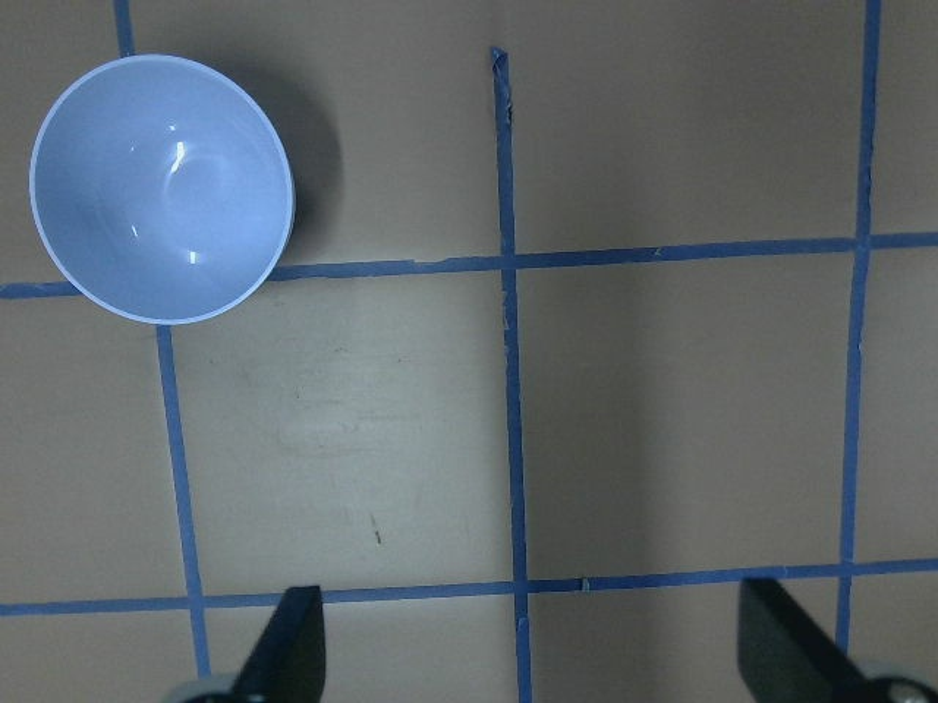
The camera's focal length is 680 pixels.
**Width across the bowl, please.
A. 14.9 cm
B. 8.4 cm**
A

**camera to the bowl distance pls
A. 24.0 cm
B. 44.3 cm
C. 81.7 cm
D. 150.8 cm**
B

